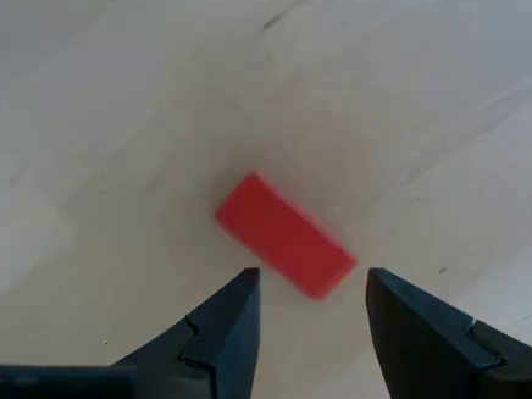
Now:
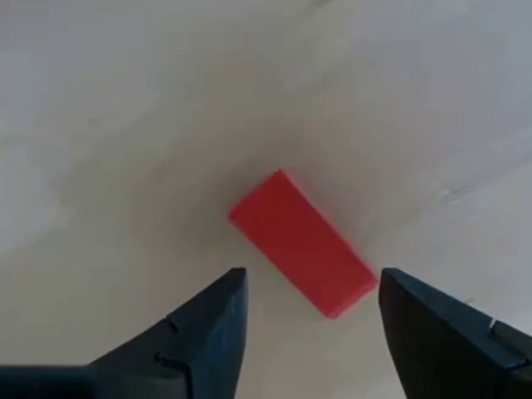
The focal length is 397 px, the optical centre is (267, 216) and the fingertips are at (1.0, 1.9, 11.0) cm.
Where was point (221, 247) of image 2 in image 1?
[210, 246]
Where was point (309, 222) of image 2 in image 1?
[282, 214]
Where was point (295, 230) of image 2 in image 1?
[271, 221]
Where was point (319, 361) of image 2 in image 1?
[309, 343]
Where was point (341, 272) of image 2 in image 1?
[321, 258]
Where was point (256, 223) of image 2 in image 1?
[239, 222]
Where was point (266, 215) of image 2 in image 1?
[247, 214]
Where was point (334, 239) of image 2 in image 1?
[310, 229]
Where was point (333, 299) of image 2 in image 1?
[316, 283]
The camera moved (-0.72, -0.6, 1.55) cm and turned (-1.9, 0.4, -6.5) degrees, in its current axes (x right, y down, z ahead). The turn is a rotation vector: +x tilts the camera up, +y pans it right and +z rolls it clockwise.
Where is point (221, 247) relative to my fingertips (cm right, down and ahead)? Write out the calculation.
In image 1: (210, 246)
Lens distortion: small
With the camera's turn undone = (210, 246) rotated by (1.9, -0.4, 6.5) degrees = (205, 226)
Shift in y = 226 - 247 = -21 px
Pixels from centre = 226 - 216 = 10 px
Depth = (focal length * move down - pixels from centre * move ahead) / shift = (397 * (-0.6) - 10 * 1.55) / (-21) = (-238.2 - 15.5) / (-21) = -253.7 / (-21) = 12.1 cm
Right of the camera = (x - centre x) * depth / focal length = (221 - 267) * 12.1 / 397 = -1.4 cm
Down from the camera = (y - centre y) * depth / focal length = (247 - 216) * 12.1 / 397 = 0.9 cm
From the fingertips = (right, down, depth) - fingertips = (-1.4, 0.9, 12.1) - (1.0, 1.9, 11.0) = (-2.4, -1.0, 1.1) cm
Between the fingers? maybe
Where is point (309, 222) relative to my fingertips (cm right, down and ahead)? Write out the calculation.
In image 1: (282, 214)
Lens distortion: small
With the camera's turn undone = (282, 214) rotated by (1.9, -0.4, 6.5) degrees = (280, 202)
Shift in x = 280 - 309 = -29 px
Pixels from centre = 280 - 267 = 13 px
Depth = (focal length * move right - pixels from centre * move ahead) / shift = (397 * (-0.72) - 13 * 1.55) / (-29) = (-285.84 - 20.15) / (-29) = -305.99 / (-29) = 10.6 cm
Right of the camera = (x - centre x) * depth / focal length = (309 - 267) * 10.6 / 397 = 1.1 cm
Down from the camera = (y - centre y) * depth / focal length = (222 - 216) * 10.6 / 397 = 0.2 cm
From the fingertips = (right, down, depth) - fingertips = (1.1, 0.2, 10.6) - (1.0, 1.9, 11.0) = (0.1, -1.7, -0.4) cm
Between the fingers? maybe
